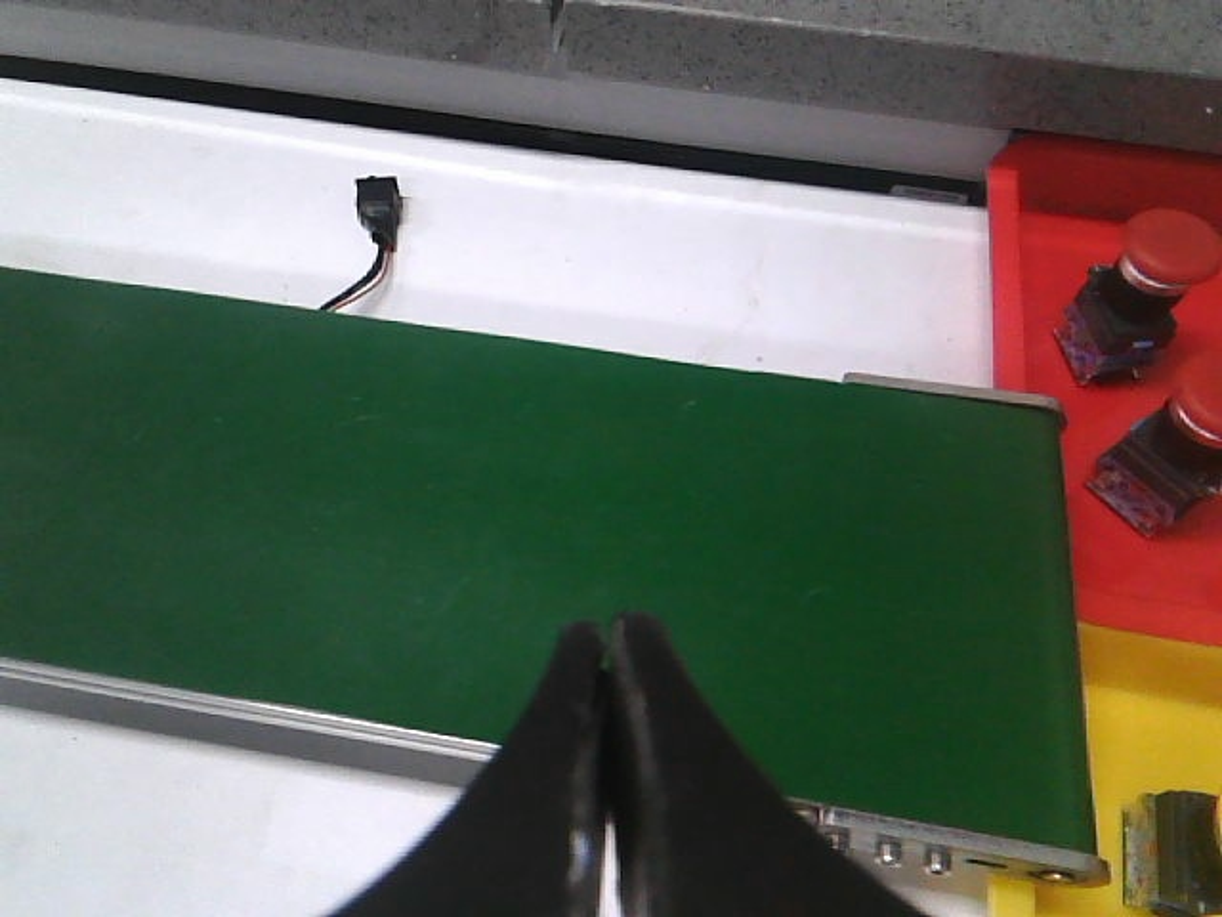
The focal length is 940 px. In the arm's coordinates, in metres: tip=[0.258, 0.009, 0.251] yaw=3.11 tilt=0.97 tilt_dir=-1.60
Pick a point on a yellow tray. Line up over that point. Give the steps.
Yellow tray: pixel (1152, 688)
Where the gripper would land: below the picture
Offset right in the picture ≈ 0.187 m
Offset up in the picture ≈ 0.080 m
Picture right, in the arm's axes = (cos(yaw), sin(yaw)) = (cos(3.11), sin(3.11)) = (-1.000, 0.032)
Picture up, in the arm's axes = (-sin(yaw), cos(yaw)) = (-0.032, -1.000)
Move = offset right × picture right + offset up × picture up = 0.187 × (-1.000, 0.032) + 0.080 × (-0.032, -1.000) = (-0.190, -0.074) m
New position = tip + move = (0.258, 0.009) + (-0.190, -0.074) = (0.068, -0.065) m
Distance to move = √((-0.190)² + (-0.074)²) = 0.204 m
Lined up already (within 0.02 m)? 0.204 ≥ 0.02, so no
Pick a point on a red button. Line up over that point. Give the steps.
Red button: pixel (1173, 247)
Where the gripper would land: below the picture
Offset right in the picture ≈ 0.209 m
Offset up in the picture ≈ 0.222 m
Picture right, in the arm's axes = (cos(yaw), sin(yaw)) = (cos(3.11), sin(3.11)) = (-1.000, 0.032)
Picture up, in the arm's axes = (-sin(yaw), cos(yaw)) = (-0.032, -1.000)
Move = offset right × picture right + offset up × picture up = 0.209 × (-1.000, 0.032) + 0.222 × (-0.032, -1.000) = (-0.216, -0.215) m
New position = tip + move = (0.258, 0.009) + (-0.216, -0.215) = (0.042, -0.206) m
Distance to move = √((-0.216)² + (-0.215)²) = 0.305 m
Lined up already (within 0.02 m)? 0.305 ≥ 0.02, so no
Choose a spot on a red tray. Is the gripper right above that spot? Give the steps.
Red tray: pixel (1062, 195)
Where the gripper would land: below the picture
Offset right in the picture ≈ 0.215 m
Offset up in the picture ≈ 0.317 m
Picture right, in the arm's axes = (cos(yaw), sin(yaw)) = (cos(3.11), sin(3.11)) = (-1.000, 0.032)
Picture up, in the arm's axes = (-sin(yaw), cos(yaw)) = (-0.032, -1.000)
Move = offset right × picture right + offset up × picture up = 0.215 × (-1.000, 0.032) + 0.317 × (-0.032, -1.000) = (-0.225, -0.310) m
New position = tip + move = (0.258, 0.009) + (-0.225, -0.310) = (0.033, -0.301) m
Distance to move = √((-0.225)² + (-0.310)²) = 0.383 m
Lined up (within 0.02 m)? 0.383 ≥ 0.02, so no
